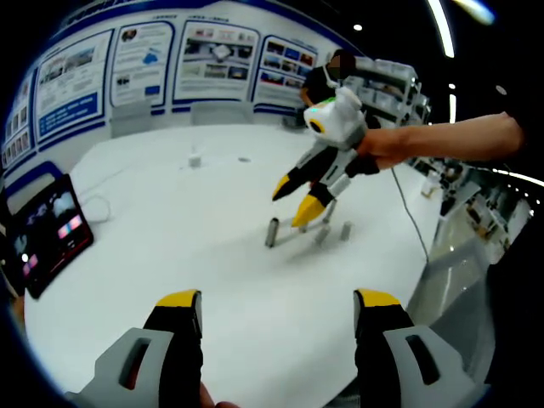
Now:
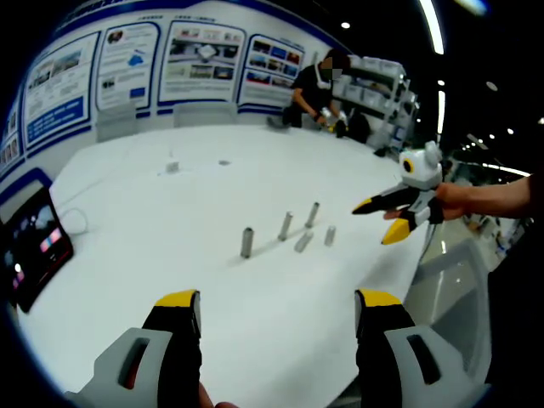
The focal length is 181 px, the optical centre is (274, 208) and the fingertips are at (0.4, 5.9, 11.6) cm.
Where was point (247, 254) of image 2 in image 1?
[272, 243]
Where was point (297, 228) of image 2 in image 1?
[315, 222]
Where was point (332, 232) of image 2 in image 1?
[348, 227]
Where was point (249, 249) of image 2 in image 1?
[274, 238]
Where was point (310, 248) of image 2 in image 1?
[328, 241]
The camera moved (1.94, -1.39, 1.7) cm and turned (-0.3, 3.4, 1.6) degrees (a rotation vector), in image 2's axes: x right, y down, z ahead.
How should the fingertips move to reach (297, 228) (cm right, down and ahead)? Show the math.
In image 1: (315, 222)
Lens distortion: small
Corrected for the turn = (315, 222) rotated by (0.3, -3.4, -1.6) degrees = (304, 220)
Disparity in y = 220 - 228 = -8 px, too small to triangulate
Depth: about 36.0 cm
Right of the camera = (x - centre x) * depth / focal length = (297 - 274) * 36.0 / 181 = 4.6 cm
Down from the camera = (y - centre y) * depth / focal length = (228 - 208) * 36.0 / 181 = 4.0 cm
Offset = (right, down, depth) - fingertips = (4.6, 4.0, 36.0) - (0.4, 5.9, 11.6) = (4.2, -1.9, 24.4) cm
If I closed now, would that point be between the fingertips? no
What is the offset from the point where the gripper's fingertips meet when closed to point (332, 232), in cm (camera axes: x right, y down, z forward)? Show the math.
In image 1: (348, 227)
Lens distortion: small
Corrected for the turn = (348, 227) rotated by (0.3, -3.4, -1.6) degrees = (336, 224)
Disparity in y = 224 - 232 = -8 px, too small to triangulate
Depth: about 35.5 cm
Right of the camera: about 11.9 cm
Down from the camera: about 4.9 cm
Offset = (right, down, depth) - fingertips = (11.9, 4.9, 35.5) - (0.4, 5.9, 11.6) = (11.5, -1.0, 23.9) cm
If I closed now, would that point be between the fingertips? no
